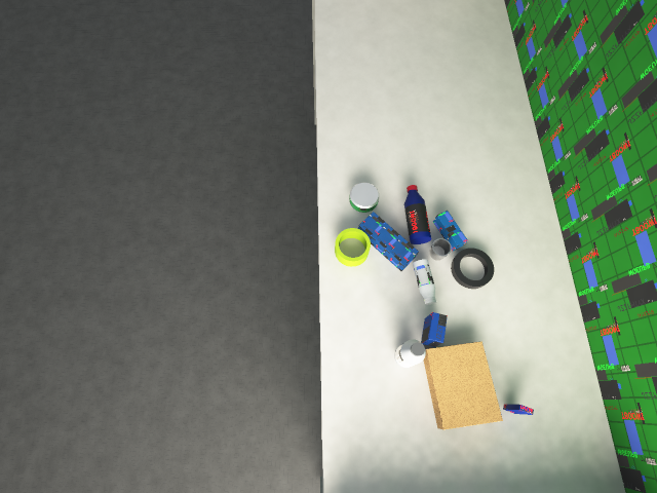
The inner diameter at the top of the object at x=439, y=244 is 46 millimeters.
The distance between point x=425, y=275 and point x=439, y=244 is 117 millimeters.
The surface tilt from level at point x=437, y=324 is 0°.
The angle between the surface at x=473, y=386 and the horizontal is 0°.
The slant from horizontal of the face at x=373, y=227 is 1°.
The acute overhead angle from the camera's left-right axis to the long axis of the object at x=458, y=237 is 63°.
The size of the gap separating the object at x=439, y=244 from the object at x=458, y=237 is 15 millimeters.
